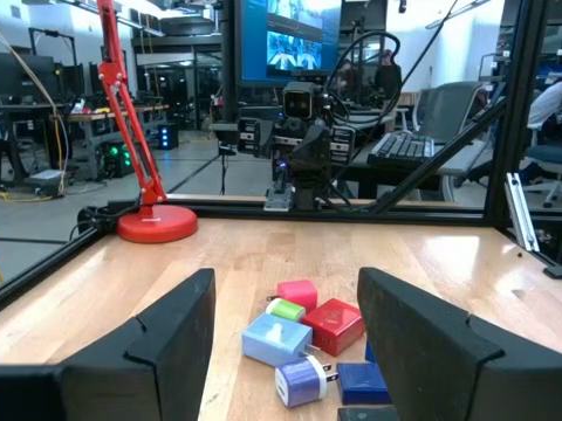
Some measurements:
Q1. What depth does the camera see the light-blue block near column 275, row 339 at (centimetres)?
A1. 35.5

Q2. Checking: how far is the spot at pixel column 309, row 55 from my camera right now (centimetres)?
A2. 139.5

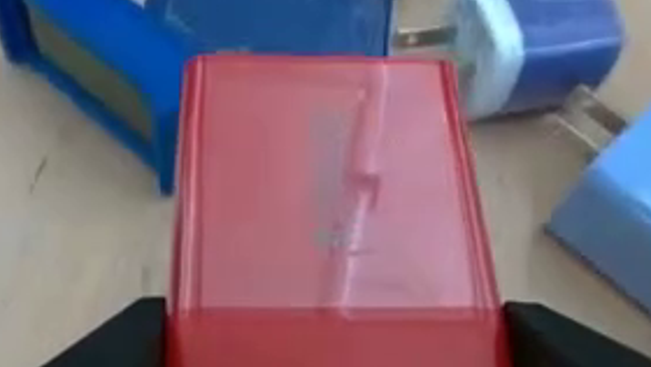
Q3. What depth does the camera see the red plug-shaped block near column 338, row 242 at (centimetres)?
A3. 10.2

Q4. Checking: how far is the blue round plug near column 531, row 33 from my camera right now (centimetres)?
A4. 18.0

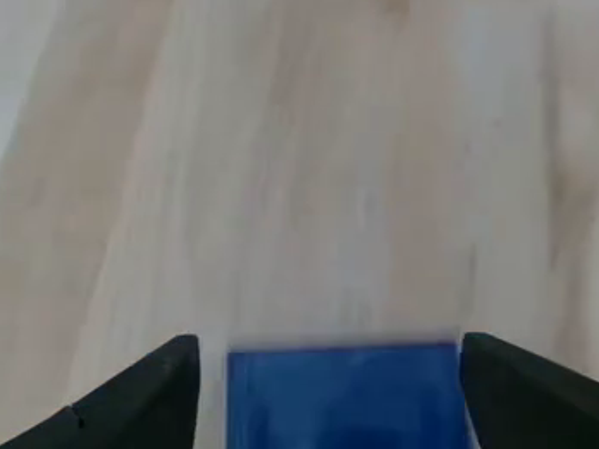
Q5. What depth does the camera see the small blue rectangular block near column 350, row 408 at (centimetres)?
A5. 14.0

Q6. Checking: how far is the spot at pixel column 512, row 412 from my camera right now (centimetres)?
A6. 8.7

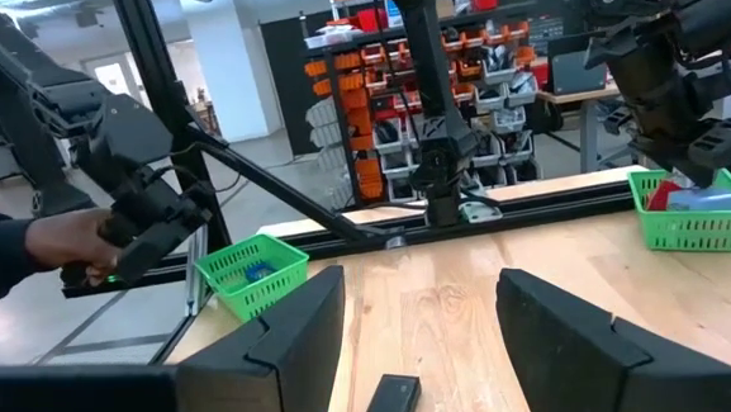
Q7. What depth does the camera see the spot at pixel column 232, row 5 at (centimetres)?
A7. 477.8

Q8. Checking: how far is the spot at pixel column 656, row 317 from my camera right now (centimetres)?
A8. 37.8

